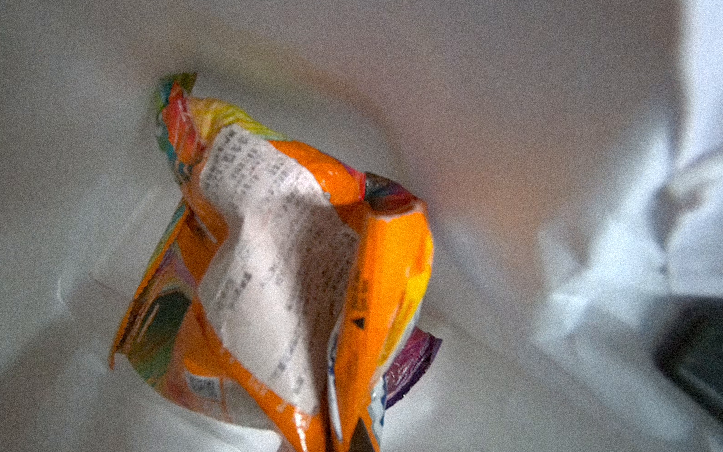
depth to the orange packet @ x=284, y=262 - 8.4 centimetres
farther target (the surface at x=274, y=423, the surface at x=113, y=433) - the surface at x=113, y=433
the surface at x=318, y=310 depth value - 8.4 centimetres
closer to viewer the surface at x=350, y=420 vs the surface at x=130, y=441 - the surface at x=350, y=420
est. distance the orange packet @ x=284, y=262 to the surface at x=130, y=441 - 17.0 centimetres
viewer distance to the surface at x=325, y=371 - 7.8 centimetres
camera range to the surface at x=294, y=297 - 8.2 centimetres
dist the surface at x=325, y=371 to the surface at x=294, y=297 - 2.0 centimetres
